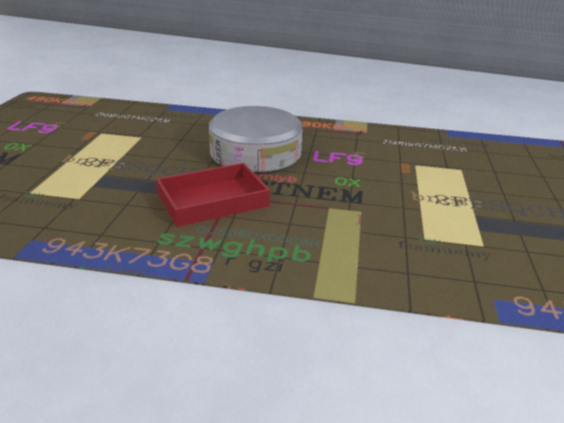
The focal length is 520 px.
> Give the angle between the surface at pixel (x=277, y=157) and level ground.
90 degrees.
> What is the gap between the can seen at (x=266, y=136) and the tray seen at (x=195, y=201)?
4 millimetres.
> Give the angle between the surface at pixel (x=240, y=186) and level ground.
0 degrees.
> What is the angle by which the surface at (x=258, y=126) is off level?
0 degrees.
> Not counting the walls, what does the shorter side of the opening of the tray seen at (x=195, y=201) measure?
48 millimetres.
